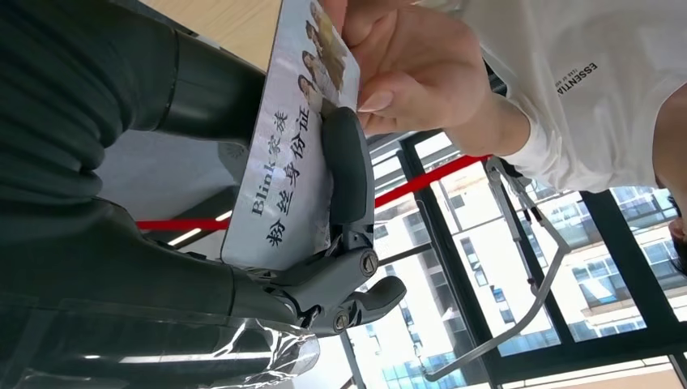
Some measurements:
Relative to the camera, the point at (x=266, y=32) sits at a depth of 47cm.
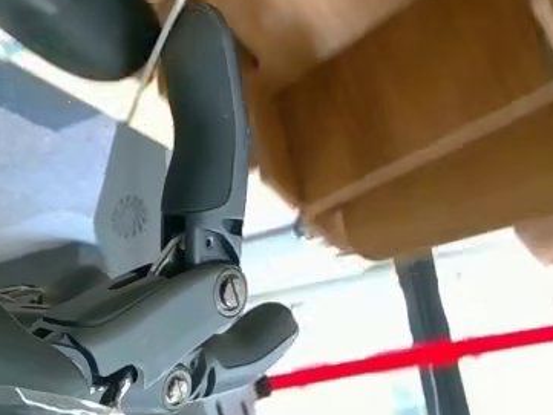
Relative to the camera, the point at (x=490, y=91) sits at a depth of 20cm.
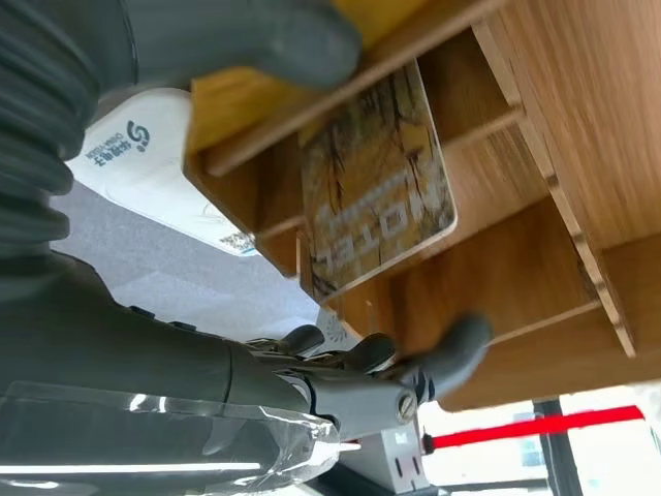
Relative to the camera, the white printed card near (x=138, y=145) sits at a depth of 21cm.
